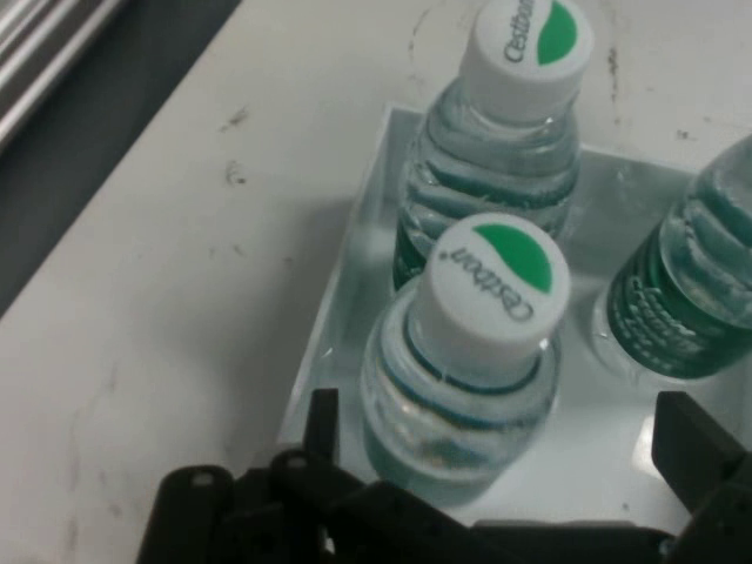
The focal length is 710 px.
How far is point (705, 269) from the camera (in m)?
0.243
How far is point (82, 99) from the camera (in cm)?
61.3
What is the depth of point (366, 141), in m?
0.391
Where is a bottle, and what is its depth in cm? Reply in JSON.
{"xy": [495, 147], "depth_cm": 20.6}
